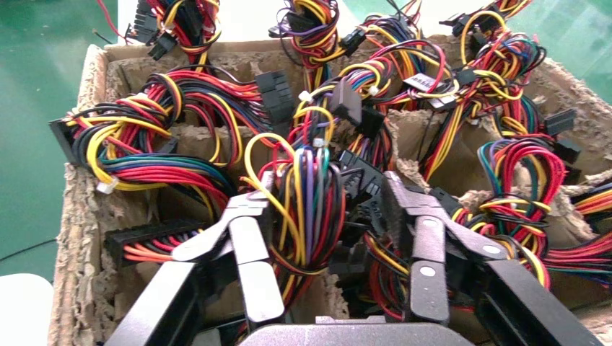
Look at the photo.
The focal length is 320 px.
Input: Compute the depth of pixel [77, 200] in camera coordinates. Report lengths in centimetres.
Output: The depth of pixel [77, 200] is 14.2 cm.
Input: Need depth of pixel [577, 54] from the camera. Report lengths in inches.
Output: The z-distance from the camera to pixel [577, 54] is 98.5 in.
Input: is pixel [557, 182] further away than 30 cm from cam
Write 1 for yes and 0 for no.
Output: 0
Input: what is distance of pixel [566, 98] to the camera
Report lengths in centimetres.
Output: From the viewpoint of this photo, pixel [566, 98] is 28.8 cm away.
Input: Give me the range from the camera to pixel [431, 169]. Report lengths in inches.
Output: In this image, the depth of pixel [431, 169] is roughly 10.8 in.
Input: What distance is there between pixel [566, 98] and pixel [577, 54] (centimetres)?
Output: As the crow flies, pixel [566, 98] to pixel [577, 54] is 307.0 cm.
